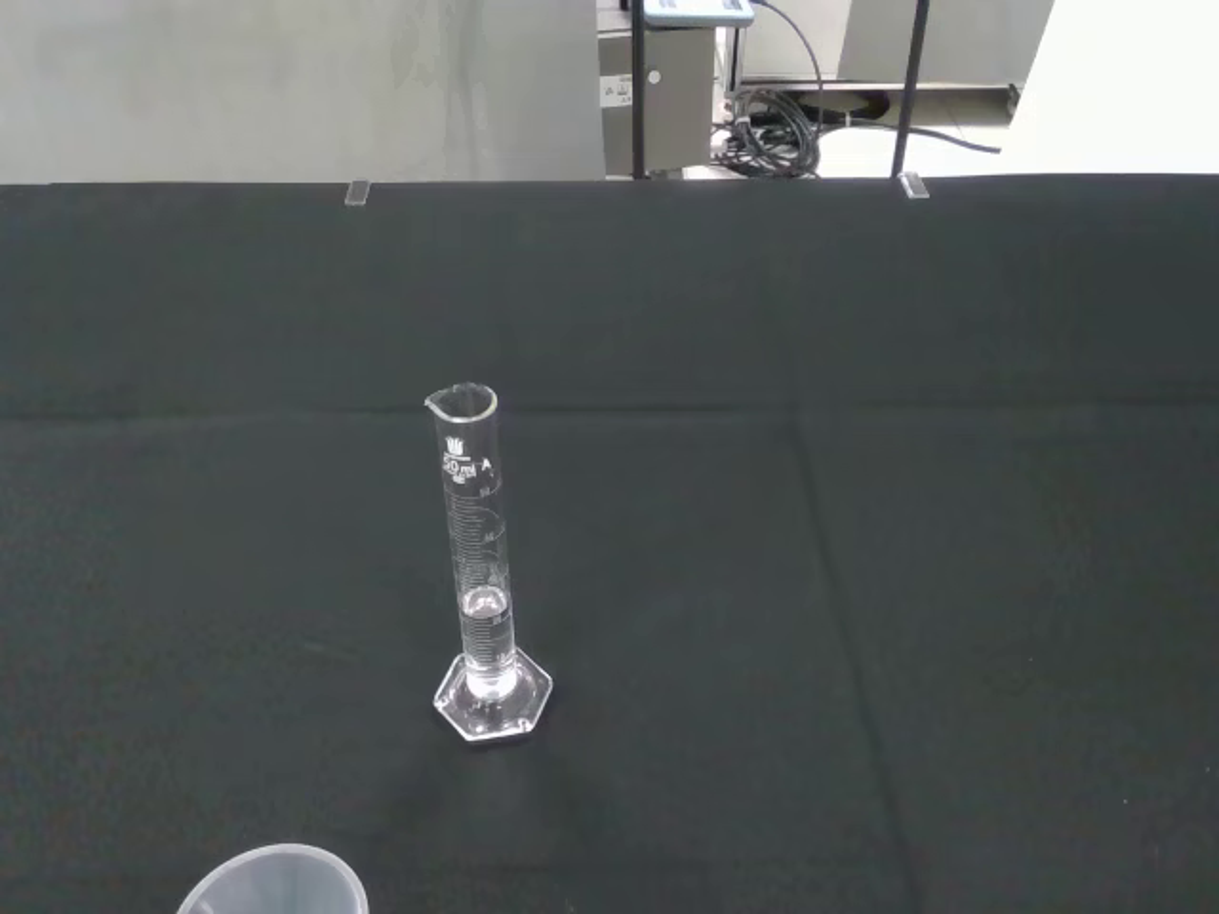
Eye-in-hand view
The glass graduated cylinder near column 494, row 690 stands 198 millimetres high.
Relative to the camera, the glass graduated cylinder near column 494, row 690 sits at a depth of 596 millimetres.
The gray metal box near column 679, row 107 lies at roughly 2112 millimetres from the camera.
